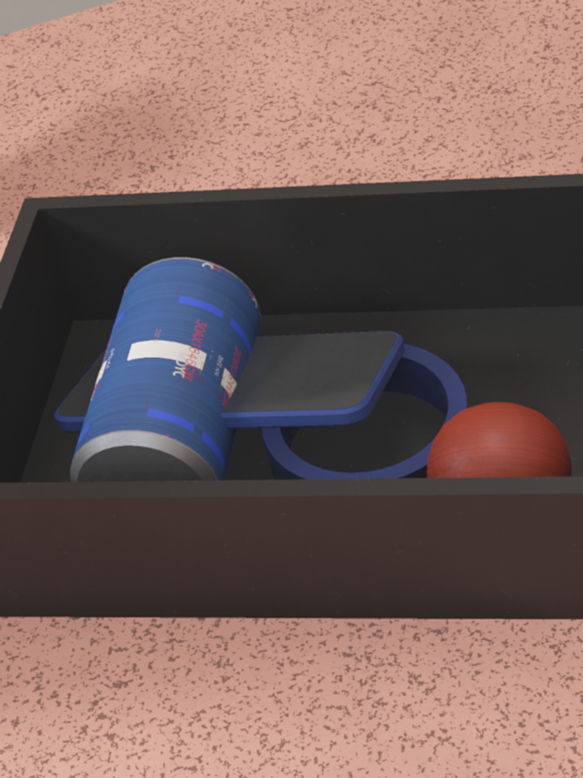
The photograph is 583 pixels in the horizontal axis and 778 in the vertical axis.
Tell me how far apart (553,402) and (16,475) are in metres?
0.249

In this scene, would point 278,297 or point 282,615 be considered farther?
point 278,297

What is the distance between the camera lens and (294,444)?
91.5cm

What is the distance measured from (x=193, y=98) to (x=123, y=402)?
1.086 feet

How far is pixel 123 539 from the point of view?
0.824 m

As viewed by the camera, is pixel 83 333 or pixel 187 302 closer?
pixel 187 302

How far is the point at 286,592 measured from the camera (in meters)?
0.832

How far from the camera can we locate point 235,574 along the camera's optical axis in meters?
0.829

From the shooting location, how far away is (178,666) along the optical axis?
835 millimetres

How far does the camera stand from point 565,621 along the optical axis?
0.818 metres

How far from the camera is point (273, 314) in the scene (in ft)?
3.230

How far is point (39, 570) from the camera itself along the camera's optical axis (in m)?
0.846

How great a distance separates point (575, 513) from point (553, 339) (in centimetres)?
18.0

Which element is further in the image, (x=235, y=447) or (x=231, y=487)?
(x=235, y=447)

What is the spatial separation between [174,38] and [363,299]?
295 millimetres

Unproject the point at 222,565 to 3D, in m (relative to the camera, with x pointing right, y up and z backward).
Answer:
(-0.029, -0.073, -0.826)

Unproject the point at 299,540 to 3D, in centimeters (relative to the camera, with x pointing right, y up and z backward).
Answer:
(0.3, -6.1, -80.8)
